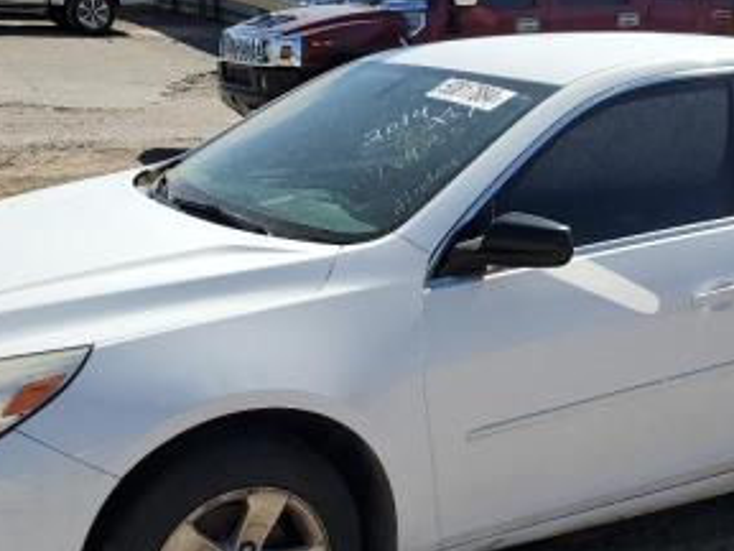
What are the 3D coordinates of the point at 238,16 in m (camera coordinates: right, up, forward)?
(-2.53, 5.11, 27.36)

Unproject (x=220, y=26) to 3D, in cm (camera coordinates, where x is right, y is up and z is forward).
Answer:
(-289, 491, 2741)

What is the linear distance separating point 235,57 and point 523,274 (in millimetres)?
9041

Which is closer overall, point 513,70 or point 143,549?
point 143,549

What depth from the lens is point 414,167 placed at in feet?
12.8

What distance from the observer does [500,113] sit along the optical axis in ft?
13.0

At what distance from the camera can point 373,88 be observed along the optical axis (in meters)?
4.51

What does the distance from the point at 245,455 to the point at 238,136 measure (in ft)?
5.31

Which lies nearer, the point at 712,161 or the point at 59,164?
the point at 712,161

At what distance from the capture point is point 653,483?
3982mm

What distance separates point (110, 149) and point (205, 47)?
1144 centimetres

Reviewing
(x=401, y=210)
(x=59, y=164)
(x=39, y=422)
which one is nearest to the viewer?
(x=39, y=422)

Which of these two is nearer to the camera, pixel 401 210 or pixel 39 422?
pixel 39 422

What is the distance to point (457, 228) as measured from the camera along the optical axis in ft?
12.0

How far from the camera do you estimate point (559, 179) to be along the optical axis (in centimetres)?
387

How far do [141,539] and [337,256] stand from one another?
89cm

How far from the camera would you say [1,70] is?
60.7 feet

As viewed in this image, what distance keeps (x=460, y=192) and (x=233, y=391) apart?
888 mm

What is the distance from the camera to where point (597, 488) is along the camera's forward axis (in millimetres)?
3878

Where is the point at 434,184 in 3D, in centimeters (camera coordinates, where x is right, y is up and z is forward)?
(19, 25, 377)

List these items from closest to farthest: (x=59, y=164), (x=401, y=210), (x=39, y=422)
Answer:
1. (x=39, y=422)
2. (x=401, y=210)
3. (x=59, y=164)

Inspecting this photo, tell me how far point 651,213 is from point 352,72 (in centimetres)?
129

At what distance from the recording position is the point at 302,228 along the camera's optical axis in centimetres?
378
